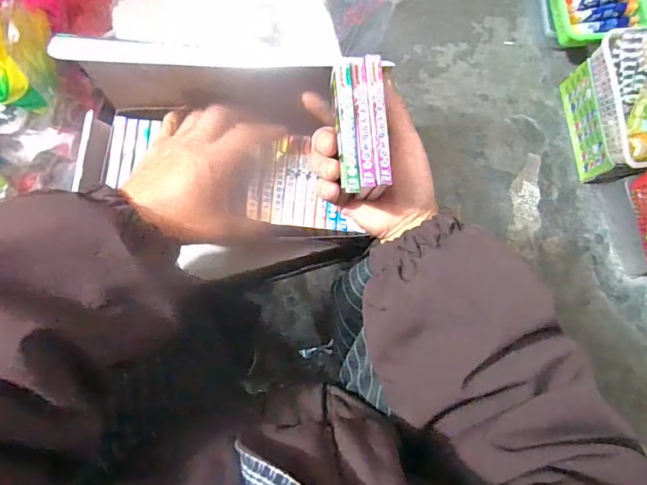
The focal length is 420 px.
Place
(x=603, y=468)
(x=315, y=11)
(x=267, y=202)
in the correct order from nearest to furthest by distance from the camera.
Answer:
1. (x=603, y=468)
2. (x=267, y=202)
3. (x=315, y=11)

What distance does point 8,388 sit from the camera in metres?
0.251

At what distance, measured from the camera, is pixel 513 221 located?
0.906 metres

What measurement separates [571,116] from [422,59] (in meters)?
0.362

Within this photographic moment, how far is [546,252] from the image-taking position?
905mm

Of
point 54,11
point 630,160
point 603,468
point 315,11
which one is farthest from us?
point 630,160

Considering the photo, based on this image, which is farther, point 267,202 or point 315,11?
point 315,11

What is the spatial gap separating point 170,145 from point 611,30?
0.881m

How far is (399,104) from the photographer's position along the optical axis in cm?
31.2

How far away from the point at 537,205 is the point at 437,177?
9.17 inches

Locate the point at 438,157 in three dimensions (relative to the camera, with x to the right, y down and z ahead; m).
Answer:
(0.269, -0.195, 0.951)

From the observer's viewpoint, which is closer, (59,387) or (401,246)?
(59,387)

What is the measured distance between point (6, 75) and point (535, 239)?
92.8cm

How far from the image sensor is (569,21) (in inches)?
32.85

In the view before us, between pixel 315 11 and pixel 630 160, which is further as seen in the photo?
pixel 630 160

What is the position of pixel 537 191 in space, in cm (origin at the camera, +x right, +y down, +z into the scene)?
(48.7, -11.5, 91.5)

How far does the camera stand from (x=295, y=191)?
402 mm

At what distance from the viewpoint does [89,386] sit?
28.6 centimetres

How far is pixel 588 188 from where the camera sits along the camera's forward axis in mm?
901

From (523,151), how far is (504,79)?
17.8 centimetres

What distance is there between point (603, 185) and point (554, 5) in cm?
39.6

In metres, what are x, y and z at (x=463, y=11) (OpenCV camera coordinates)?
(0.331, -0.537, 0.969)

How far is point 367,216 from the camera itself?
34.6 cm
